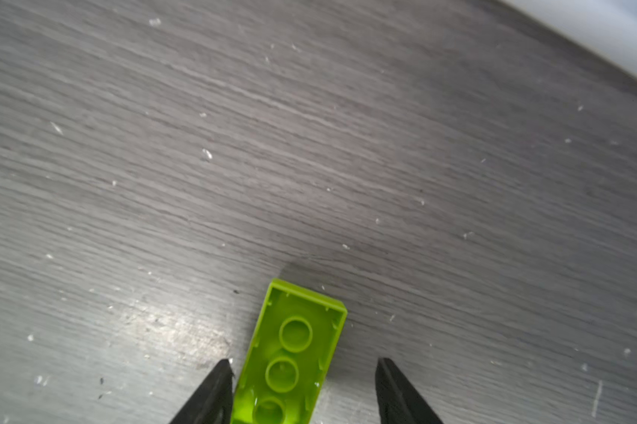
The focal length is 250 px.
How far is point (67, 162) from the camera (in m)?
0.104
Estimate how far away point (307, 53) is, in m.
0.106
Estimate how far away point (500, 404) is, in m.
0.117
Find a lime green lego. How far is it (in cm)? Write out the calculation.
Location: (301, 321)
Opposite edges: (245, 361), (321, 386)
Size in the image = sqrt((321 - 245)**2 + (386 - 361)**2) = 80 px
Actual size ~ 3.1 cm
Distance from the camera = focal length * actual size / size in the image = 250 * 3.1 / 80 = 9.7 cm
